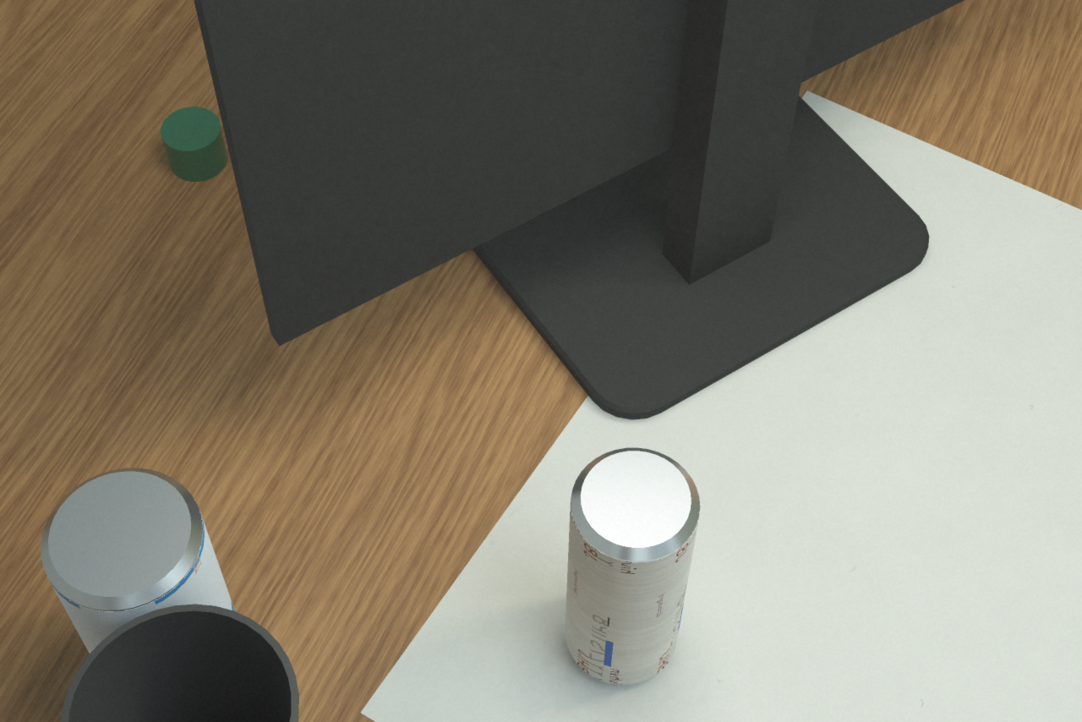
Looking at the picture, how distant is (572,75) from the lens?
0.725 metres

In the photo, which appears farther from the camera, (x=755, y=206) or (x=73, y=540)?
(x=755, y=206)

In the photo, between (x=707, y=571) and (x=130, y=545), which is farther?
(x=707, y=571)

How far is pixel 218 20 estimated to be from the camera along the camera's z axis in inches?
22.88

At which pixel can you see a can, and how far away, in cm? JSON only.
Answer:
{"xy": [629, 563], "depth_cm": 65.0}

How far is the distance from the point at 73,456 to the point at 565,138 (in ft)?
0.985

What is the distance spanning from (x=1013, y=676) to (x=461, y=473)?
284mm

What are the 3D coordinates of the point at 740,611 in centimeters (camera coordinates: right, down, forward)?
(9.6, 12.0, 77.8)

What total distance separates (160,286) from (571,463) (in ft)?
0.821

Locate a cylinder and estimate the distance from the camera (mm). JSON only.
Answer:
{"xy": [193, 144], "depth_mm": 908}

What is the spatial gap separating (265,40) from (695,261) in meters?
0.324

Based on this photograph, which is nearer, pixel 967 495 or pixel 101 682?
pixel 101 682

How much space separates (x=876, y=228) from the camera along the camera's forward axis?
2.944ft

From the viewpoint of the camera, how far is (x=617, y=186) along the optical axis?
0.913 meters

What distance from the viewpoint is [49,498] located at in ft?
2.662

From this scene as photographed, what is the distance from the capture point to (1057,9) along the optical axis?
1.009 meters

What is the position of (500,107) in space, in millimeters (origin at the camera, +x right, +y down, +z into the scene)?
(-18, -111, 712)

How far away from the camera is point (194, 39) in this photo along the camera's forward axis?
0.991m

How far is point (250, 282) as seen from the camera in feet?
2.912
